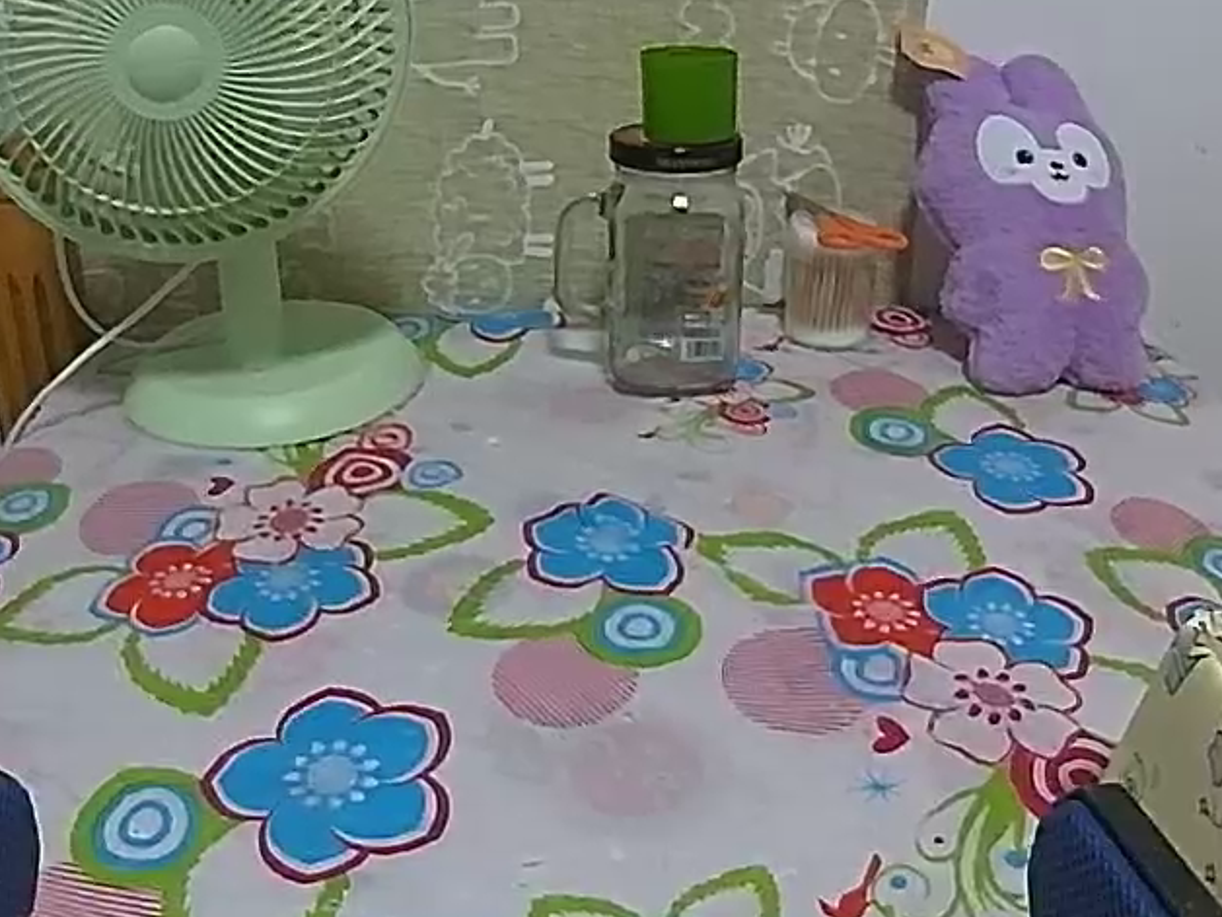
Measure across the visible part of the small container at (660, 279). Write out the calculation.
True size ~ 18.6 cm
Opposite edges: (649, 49), (649, 394)
Apparent size = 394 - 49 = 345 px
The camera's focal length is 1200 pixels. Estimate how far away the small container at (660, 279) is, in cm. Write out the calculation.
Distance from the camera = focal length * true size / apparent size = 1200 * 18.6 / 345 = 64.7 cm
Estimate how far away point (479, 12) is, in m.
0.701
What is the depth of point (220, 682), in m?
0.439
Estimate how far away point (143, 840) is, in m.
0.362
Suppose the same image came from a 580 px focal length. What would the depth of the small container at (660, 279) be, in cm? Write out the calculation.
Distance from the camera = focal length * true size / apparent size = 580 * 18.6 / 345 = 31.3 cm
